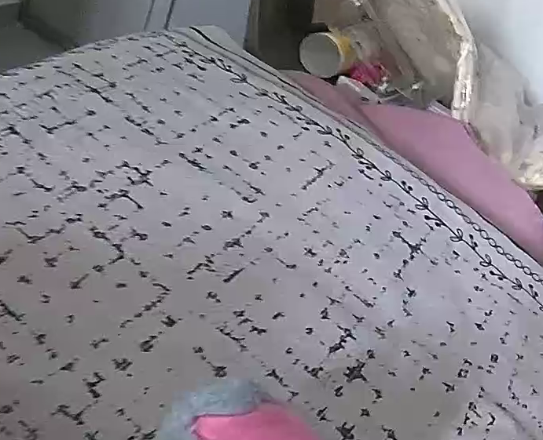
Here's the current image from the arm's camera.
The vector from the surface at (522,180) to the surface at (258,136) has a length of 387 millimeters.
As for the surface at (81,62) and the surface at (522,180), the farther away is the surface at (522,180).
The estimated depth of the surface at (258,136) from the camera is 501 millimeters.
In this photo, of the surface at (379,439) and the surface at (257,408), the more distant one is the surface at (379,439).
